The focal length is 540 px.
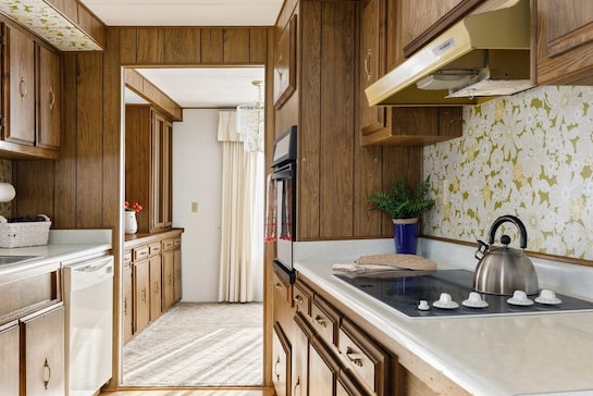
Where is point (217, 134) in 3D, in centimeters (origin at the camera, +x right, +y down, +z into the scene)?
(-96, -77, 646)

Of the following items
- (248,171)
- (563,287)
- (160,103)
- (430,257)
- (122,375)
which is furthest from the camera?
(248,171)

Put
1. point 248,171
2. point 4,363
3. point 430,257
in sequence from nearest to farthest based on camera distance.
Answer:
point 4,363, point 430,257, point 248,171

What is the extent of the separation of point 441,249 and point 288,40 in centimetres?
128

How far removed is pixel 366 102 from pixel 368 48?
247mm

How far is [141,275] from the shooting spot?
473 cm

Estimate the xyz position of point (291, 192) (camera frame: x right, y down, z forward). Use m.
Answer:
(-0.03, -0.03, 2.65)

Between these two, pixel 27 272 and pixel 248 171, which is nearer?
pixel 27 272

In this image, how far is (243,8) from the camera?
312 centimetres

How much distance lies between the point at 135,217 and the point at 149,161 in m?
0.60

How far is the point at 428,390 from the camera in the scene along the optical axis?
1.09m

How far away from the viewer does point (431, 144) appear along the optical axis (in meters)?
2.62

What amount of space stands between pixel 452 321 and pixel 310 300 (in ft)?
3.16

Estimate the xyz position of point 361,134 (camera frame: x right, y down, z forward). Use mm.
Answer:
(316, -308, 2629)

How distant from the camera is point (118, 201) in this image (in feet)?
11.3

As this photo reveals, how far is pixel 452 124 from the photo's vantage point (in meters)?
2.33

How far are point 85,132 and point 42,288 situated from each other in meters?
1.27

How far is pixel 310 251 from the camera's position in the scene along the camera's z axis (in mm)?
2592

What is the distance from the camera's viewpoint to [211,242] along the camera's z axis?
21.2 feet

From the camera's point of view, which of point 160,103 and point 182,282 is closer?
point 160,103

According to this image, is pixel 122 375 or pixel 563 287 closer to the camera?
pixel 563 287

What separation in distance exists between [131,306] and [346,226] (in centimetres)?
260

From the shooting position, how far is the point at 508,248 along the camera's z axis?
1609 millimetres
